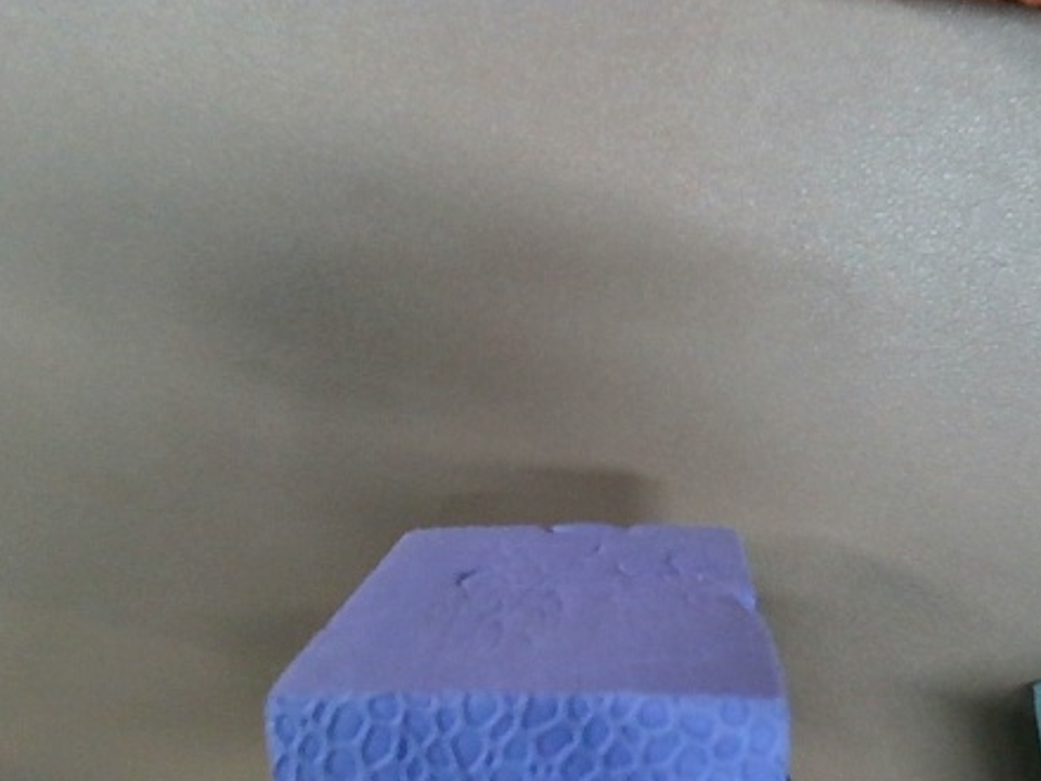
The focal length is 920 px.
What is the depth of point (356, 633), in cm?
11.8
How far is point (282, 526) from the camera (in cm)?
20.3
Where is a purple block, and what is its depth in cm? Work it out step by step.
Pixel: (533, 708)
Edge pixels: (268, 731), (786, 731)
Apparent size = 786 - 268 = 518 px
Physical size ≈ 5.9 cm
Depth = focal length × physical size / apparent size = 920 × 5.9 / 518 = 10.5 cm
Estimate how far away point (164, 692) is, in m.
0.213
